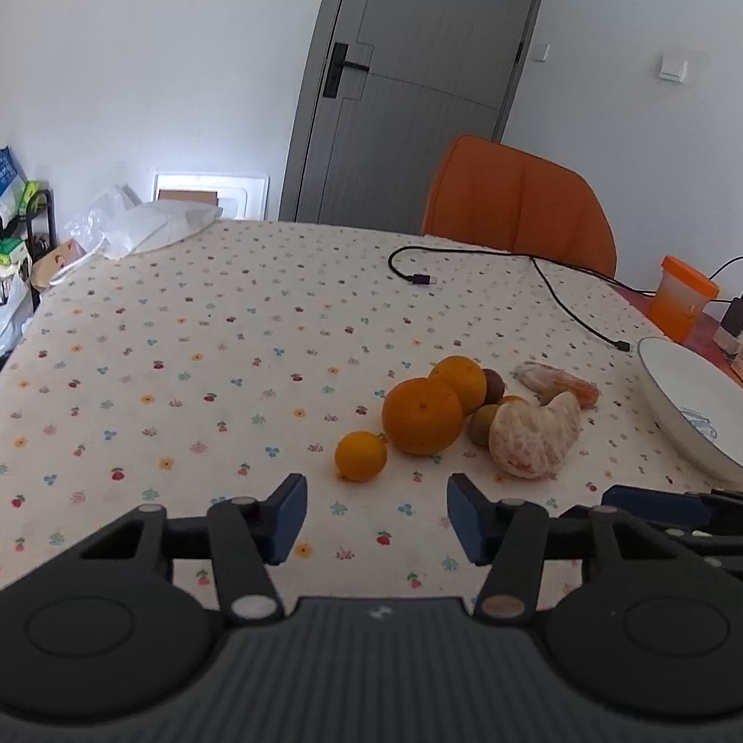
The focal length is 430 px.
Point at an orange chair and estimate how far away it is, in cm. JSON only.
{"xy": [519, 200], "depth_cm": 80.4}
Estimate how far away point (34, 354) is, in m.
0.216
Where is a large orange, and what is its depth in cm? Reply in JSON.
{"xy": [422, 416], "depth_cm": 21.6}
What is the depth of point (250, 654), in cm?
4.8
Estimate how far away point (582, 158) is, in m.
1.196
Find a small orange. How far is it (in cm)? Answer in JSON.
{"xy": [360, 456], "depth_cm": 20.2}
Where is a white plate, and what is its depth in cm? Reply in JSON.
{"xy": [688, 400], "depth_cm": 36.1}
